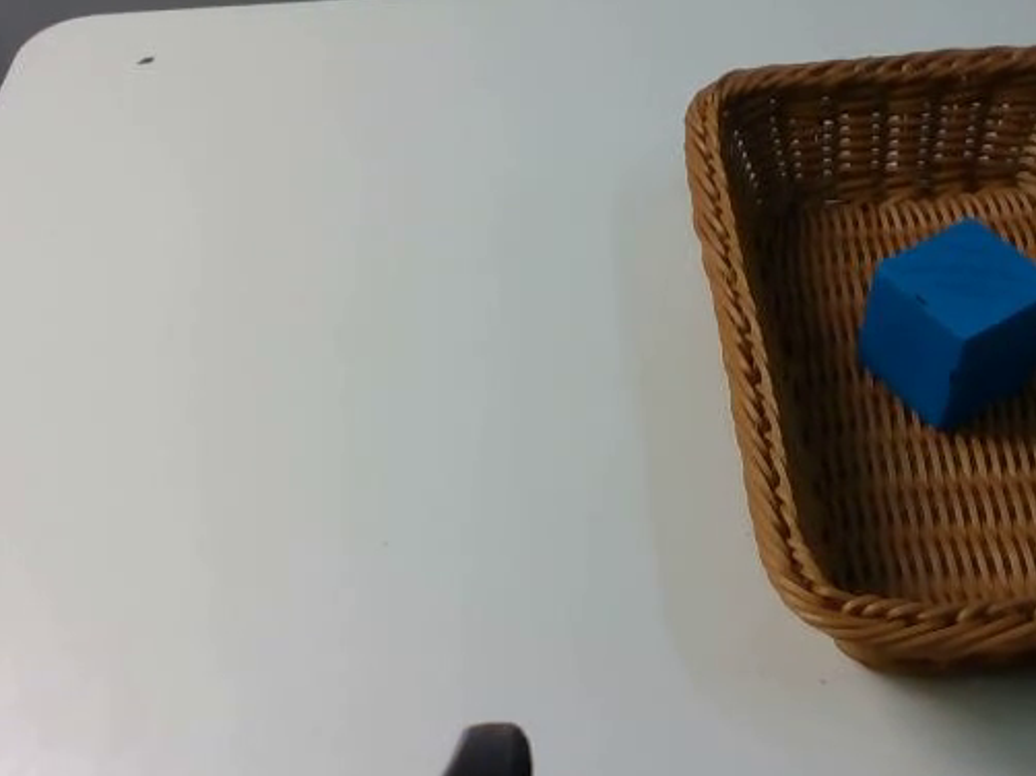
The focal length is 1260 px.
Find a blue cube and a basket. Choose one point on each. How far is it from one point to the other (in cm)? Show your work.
Blue cube: pixel (956, 320), depth ≈ 47.1 cm
Basket: pixel (768, 486), depth ≈ 42.8 cm
Difference in the image plane ≈ 9.7 cm
Depth difference = 47.1 − 42.8 = 4.3 cm
Total distance = √(difference in the image plane² + depth difference²) = √(9.7² + 4.3²) = 10.6 cm
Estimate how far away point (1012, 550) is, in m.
0.470
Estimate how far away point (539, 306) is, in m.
0.584
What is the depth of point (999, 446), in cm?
50.2
